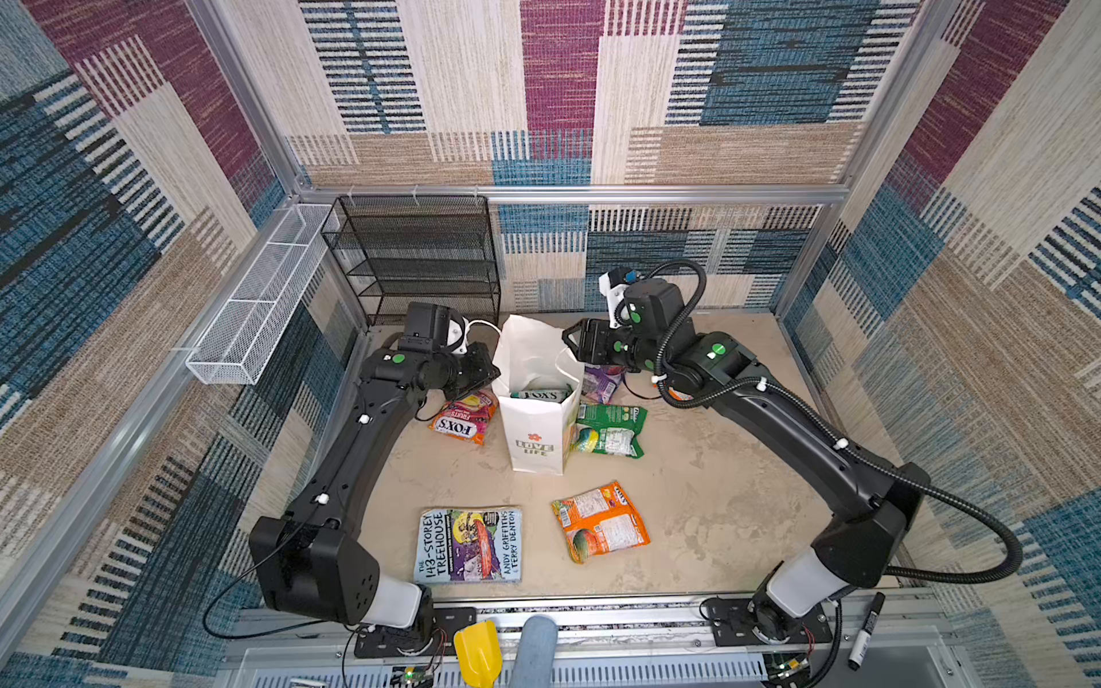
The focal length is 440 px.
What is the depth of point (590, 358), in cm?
63.0
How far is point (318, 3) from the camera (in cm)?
70.8
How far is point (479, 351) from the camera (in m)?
0.705
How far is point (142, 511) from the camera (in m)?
0.592
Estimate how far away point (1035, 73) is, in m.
0.598
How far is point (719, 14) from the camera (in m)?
0.735
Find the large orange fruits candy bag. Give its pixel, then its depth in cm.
(600, 520), 84.1 cm
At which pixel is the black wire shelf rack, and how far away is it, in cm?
(397, 251), 110.5 cm
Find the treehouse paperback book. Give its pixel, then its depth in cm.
(455, 546), 81.3 cm
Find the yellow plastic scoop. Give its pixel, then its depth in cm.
(480, 657), 71.4 cm
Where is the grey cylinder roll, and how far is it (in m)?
(534, 660), 0.689 m
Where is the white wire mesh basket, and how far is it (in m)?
(241, 343), 0.718 m
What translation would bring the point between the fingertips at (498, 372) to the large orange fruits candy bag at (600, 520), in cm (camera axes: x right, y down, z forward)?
19.4, 28.7, 3.5
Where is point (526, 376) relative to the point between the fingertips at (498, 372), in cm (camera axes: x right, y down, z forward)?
3.9, 1.8, 21.3
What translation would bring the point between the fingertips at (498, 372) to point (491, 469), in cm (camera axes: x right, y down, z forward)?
-3.2, 21.6, 13.6
